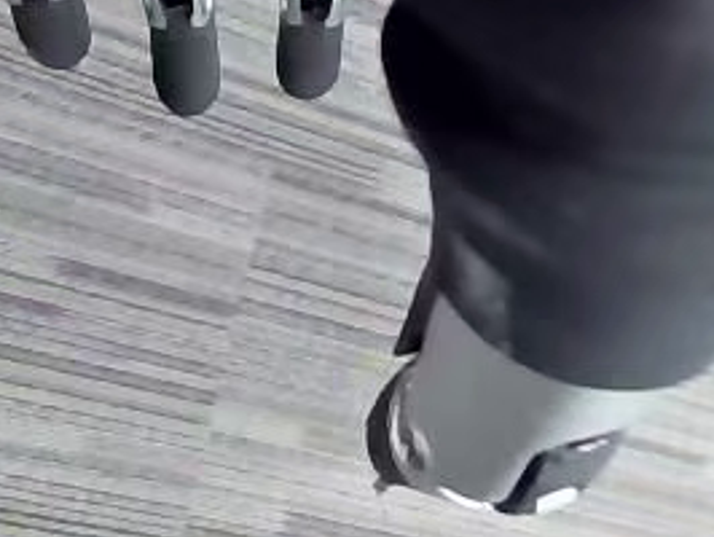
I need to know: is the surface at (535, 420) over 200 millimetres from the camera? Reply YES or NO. NO
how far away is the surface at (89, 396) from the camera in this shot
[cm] 58.9 centimetres
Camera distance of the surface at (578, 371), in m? 0.110 metres
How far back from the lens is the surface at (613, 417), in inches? 4.9 inches
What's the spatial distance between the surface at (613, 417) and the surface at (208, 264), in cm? 52.9 centimetres
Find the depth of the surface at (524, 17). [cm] 6.3 centimetres
